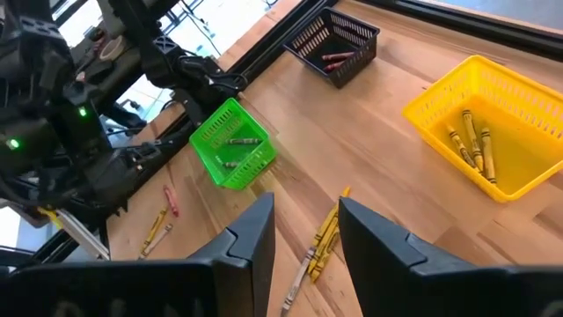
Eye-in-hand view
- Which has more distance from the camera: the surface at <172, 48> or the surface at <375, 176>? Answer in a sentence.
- I think the surface at <172, 48>.
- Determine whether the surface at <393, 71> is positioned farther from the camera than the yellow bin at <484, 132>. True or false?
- True.
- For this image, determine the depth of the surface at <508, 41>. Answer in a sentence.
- The surface at <508, 41> sits about 0.383 m away.
